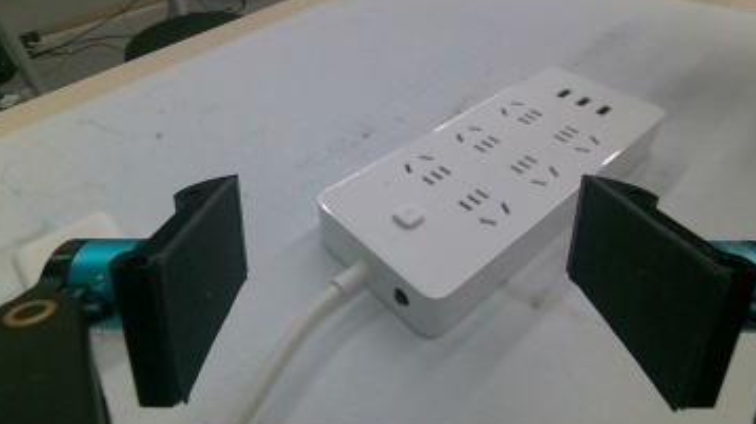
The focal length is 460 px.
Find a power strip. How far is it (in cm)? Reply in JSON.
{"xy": [446, 214], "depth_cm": 22.2}
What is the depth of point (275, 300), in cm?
22.3
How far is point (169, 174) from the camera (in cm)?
29.6
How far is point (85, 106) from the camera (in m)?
0.36
